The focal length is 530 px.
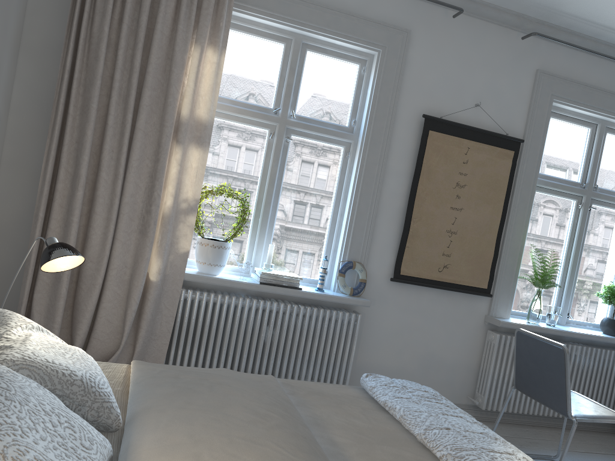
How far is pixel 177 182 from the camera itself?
297 cm

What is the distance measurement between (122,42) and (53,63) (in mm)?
466

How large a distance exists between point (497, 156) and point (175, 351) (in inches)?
99.3

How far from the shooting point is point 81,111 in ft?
9.34

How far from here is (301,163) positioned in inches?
139

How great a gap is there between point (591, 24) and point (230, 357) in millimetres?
3215

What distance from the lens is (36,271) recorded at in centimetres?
286

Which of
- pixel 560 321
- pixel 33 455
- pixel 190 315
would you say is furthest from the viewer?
pixel 560 321

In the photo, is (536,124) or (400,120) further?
(536,124)

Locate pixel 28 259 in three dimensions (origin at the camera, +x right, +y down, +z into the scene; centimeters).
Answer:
(-145, 10, 277)

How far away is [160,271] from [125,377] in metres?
1.20

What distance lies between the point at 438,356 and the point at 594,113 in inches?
83.9

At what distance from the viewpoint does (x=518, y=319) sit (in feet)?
12.9

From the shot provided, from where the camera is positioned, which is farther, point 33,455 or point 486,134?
point 486,134

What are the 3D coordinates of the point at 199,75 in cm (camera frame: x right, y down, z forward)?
(-61, -92, 297)

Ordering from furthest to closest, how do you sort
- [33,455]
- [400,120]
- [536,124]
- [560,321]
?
[560,321] → [536,124] → [400,120] → [33,455]

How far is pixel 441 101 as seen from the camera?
361 cm

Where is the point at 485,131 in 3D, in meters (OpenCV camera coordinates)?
(1.22, -0.74, 3.65)

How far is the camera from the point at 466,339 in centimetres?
381

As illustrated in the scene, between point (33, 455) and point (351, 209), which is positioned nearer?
point (33, 455)

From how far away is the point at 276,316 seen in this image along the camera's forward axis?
337cm

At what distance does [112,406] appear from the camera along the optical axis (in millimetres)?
1418

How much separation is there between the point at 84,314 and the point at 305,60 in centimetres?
207
